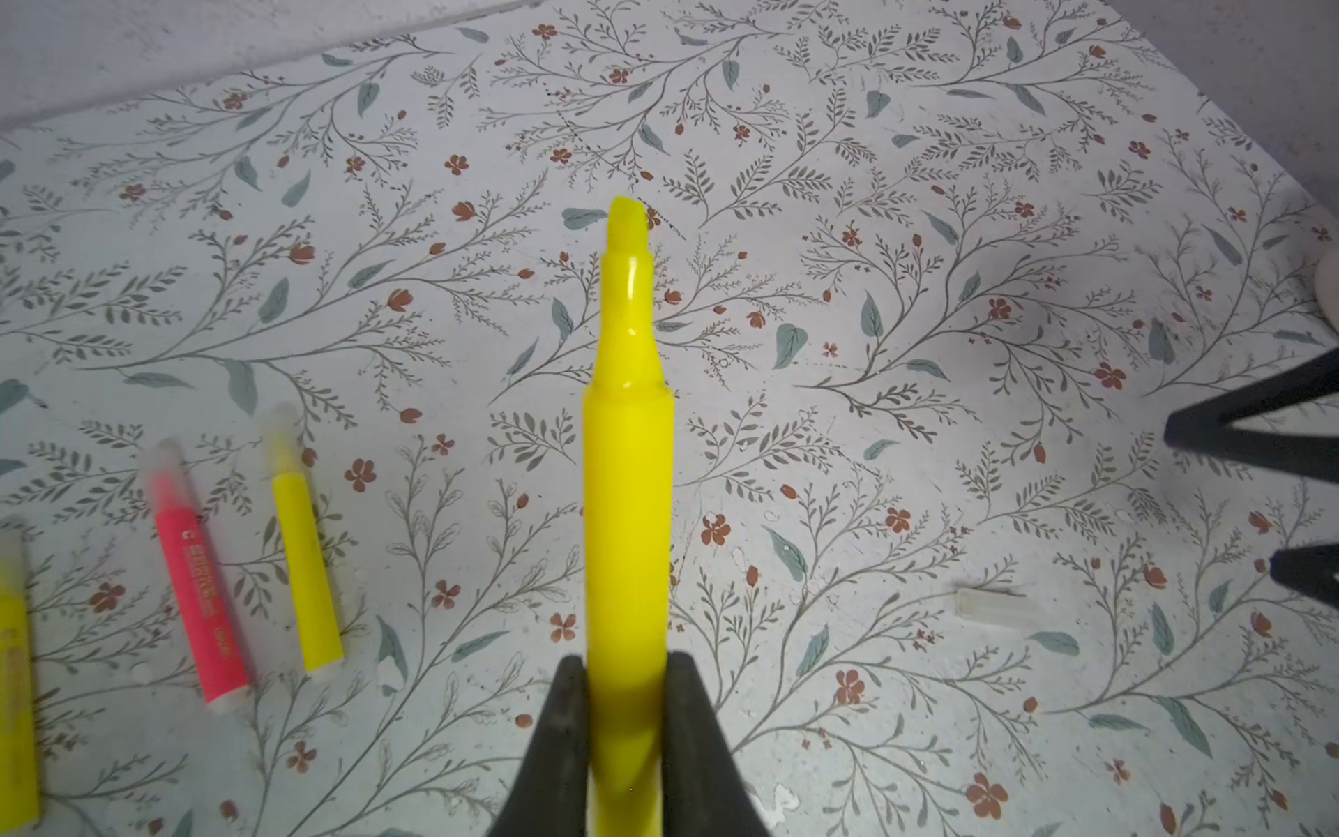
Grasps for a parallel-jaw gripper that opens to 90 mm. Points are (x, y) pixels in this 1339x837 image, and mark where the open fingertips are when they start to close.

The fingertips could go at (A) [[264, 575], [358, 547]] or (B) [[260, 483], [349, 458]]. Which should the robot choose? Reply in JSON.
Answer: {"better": "A", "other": "off_balance"}

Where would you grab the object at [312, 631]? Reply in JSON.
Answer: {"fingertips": [[275, 581], [346, 549]]}

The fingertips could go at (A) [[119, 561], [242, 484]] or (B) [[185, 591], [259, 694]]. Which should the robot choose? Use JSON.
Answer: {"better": "A", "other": "finger_hits_object"}

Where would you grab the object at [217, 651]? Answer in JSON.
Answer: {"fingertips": [[159, 586], [232, 541]]}

